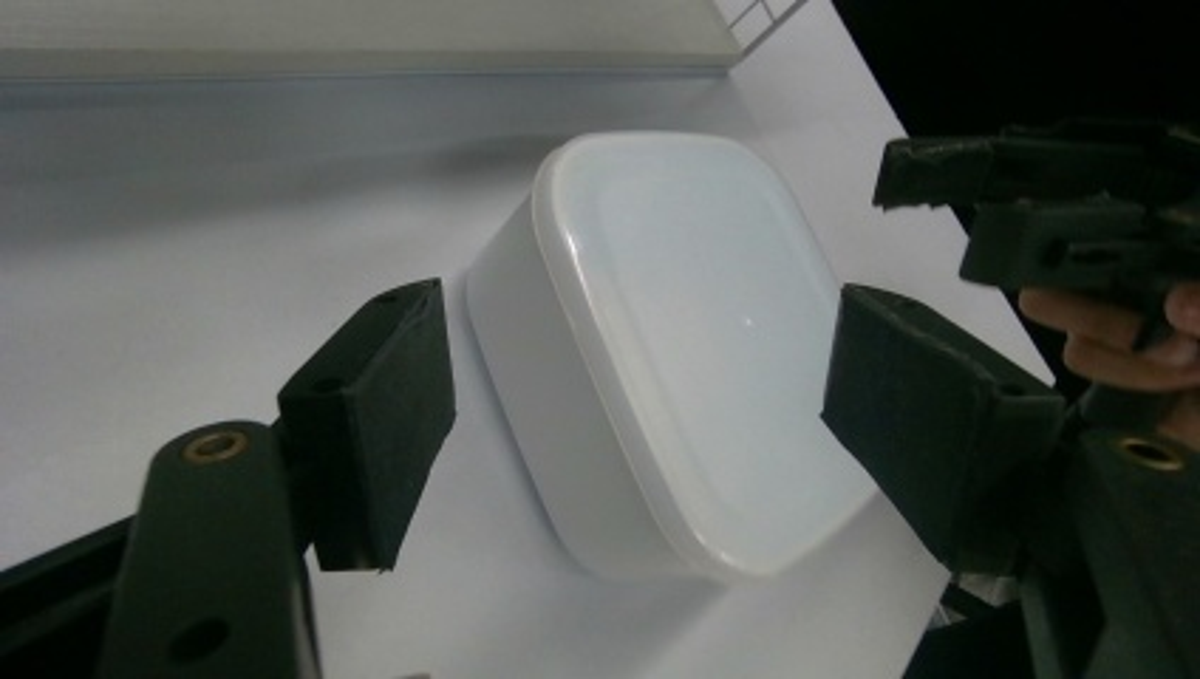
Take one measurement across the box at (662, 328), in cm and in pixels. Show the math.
True size ≈ 11.8 cm
Opposite edges: (591, 138), (756, 578)
Apparent size = sqrt((756 - 591)^2 + (578 - 138)^2) = 470 px
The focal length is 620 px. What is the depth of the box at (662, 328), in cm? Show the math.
Distance from the camera = focal length * true size / apparent size = 620 * 11.8 / 470 = 15.6 cm
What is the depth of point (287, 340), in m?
0.16
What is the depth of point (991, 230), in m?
0.17
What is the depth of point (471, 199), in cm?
21.7
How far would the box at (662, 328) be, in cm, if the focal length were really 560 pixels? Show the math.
Distance from the camera = focal length * true size / apparent size = 560 * 11.8 / 470 = 14.1 cm
